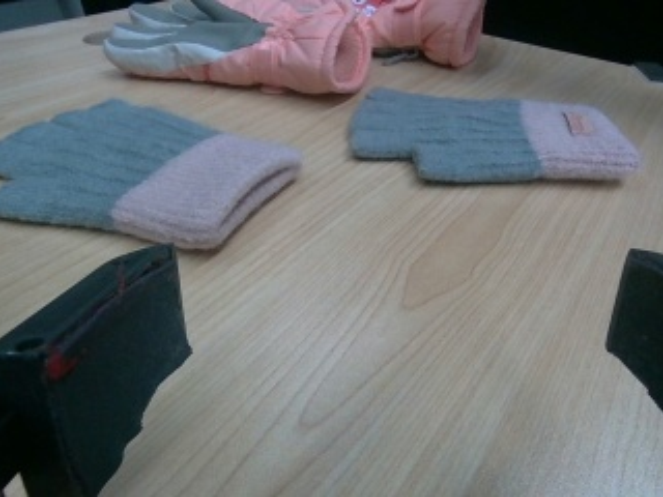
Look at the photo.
Query: Is point <550, 83> nearer the camera than point <452, 444>, or is it the reverse?
A. point <452, 444>
B. point <550, 83>
Result: A
Query: depth from camera for point <564, 166>
A. 182.0 cm
B. 22.8 cm
C. 91.1 cm
D. 45.6 cm
Result: B
Query: Compute the depth of point <79, 32> in camera coordinates.
A. 398.2 cm
B. 90.5 cm
C. 43.1 cm
D. 189.8 cm
Result: C
Query: Is point <54, 36> farther from the camera than point <324, 344>?
A. Yes
B. No
Result: A
